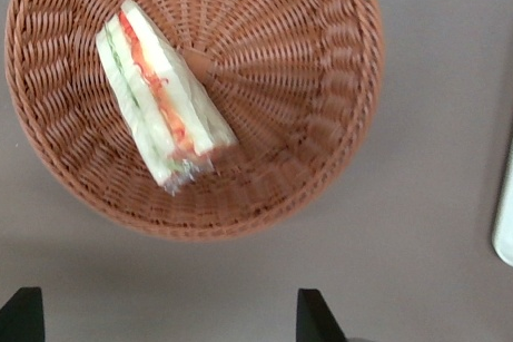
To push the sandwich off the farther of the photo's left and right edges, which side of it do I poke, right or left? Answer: Left
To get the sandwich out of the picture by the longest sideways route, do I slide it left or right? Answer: Right
